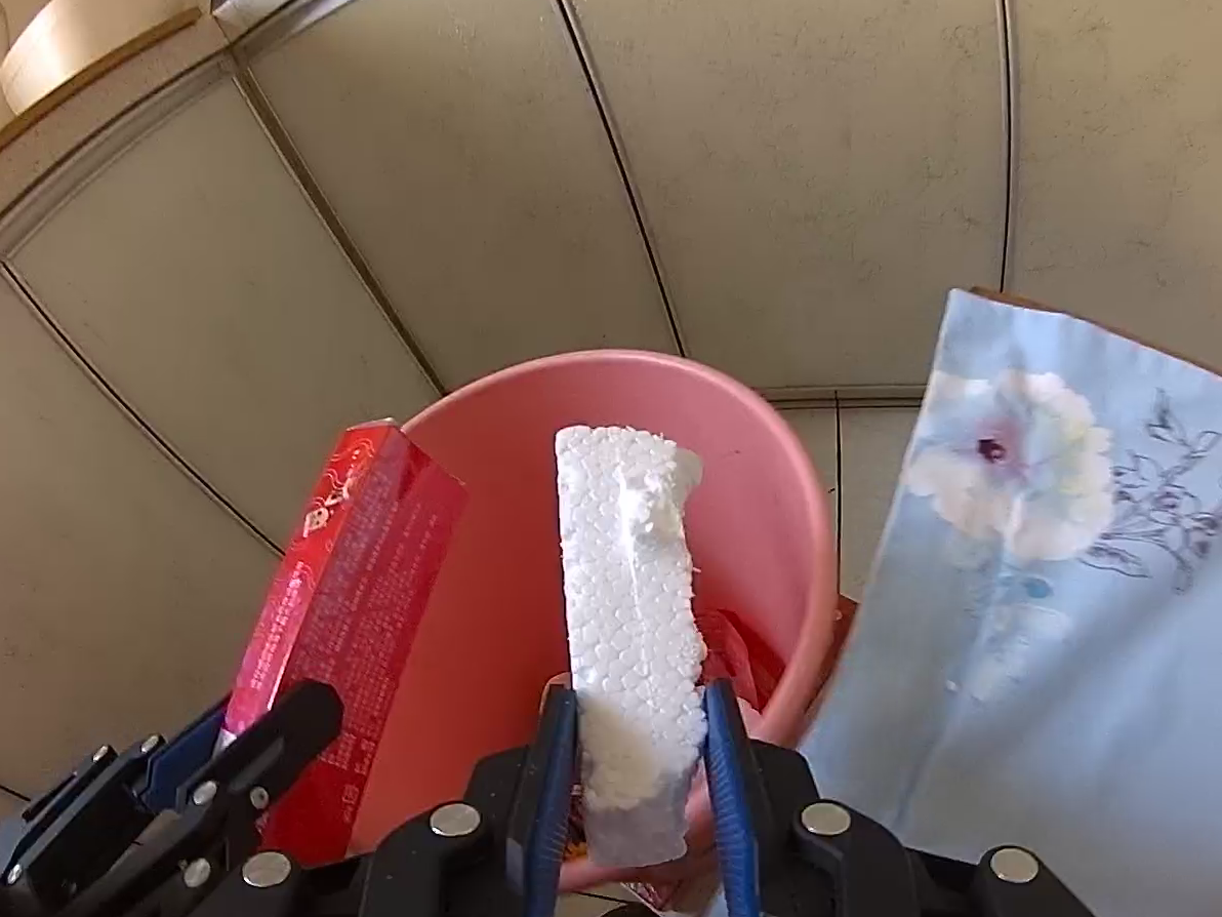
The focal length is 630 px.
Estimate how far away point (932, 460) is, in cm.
19.4
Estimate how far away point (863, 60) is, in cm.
41.7
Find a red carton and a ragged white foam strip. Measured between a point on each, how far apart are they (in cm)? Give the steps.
Red carton: pixel (341, 613), depth ~ 16.3 cm
Ragged white foam strip: pixel (621, 484), depth ~ 14.4 cm
Offset across the image ~ 8.6 cm
Depth offset = 16.3 - 14.4 = 1.9 cm
Total distance = sqrt(offset across the image**2 + depth offset**2) = sqrt(8.6**2 + 1.9**2) = 8.8 cm
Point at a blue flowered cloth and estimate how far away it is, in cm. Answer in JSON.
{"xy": [1156, 628], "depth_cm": 14.6}
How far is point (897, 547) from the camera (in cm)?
18.2
